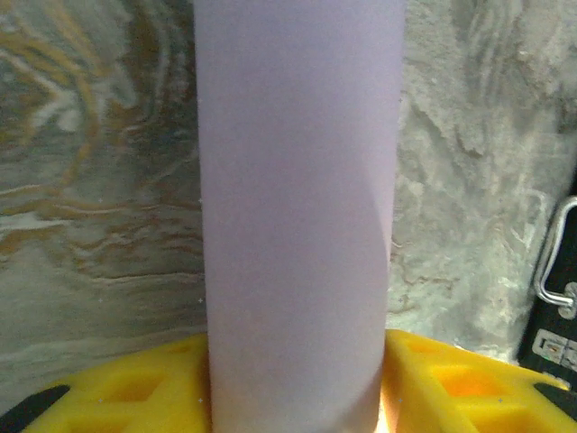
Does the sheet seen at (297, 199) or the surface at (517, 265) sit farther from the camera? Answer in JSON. {"answer": "surface at (517, 265)"}
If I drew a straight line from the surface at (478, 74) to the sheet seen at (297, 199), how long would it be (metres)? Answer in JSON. {"answer_m": 0.161}
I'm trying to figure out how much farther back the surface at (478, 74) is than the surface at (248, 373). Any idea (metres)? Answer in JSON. {"answer_m": 0.107}
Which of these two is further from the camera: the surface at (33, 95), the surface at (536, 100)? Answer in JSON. {"answer": "surface at (536, 100)"}
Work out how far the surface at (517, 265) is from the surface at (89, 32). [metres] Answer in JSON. {"answer_m": 0.335}
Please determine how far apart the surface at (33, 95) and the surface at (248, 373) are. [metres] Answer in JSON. {"answer_m": 0.066}
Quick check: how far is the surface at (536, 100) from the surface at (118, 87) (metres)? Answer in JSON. {"answer_m": 0.260}
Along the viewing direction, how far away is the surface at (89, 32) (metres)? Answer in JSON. {"answer_m": 0.068}
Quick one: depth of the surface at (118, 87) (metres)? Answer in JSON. {"answer_m": 0.074}
